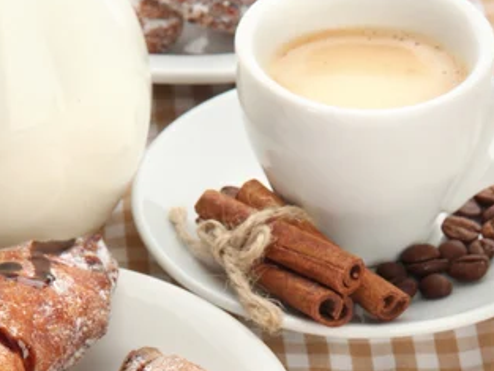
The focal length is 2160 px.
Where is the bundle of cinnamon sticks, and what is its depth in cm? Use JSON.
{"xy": [305, 262], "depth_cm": 58.9}
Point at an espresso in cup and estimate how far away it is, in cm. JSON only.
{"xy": [366, 68], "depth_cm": 61.1}
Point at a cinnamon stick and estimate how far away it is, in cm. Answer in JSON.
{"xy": [370, 281], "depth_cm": 58.7}
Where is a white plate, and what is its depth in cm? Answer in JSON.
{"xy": [234, 161], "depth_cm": 64.3}
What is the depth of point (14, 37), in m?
0.552
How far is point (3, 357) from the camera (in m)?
0.538
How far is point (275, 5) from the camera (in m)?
0.609
